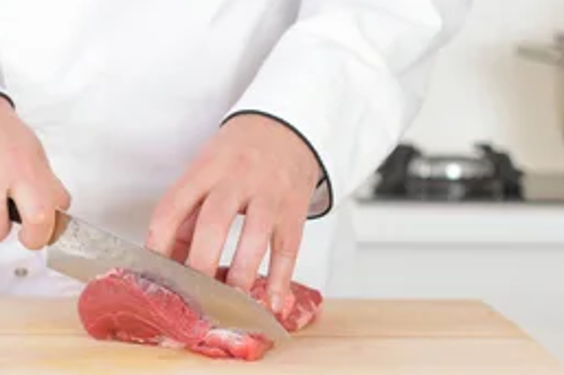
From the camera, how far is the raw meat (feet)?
It's roughly 6.0 feet from the lens.
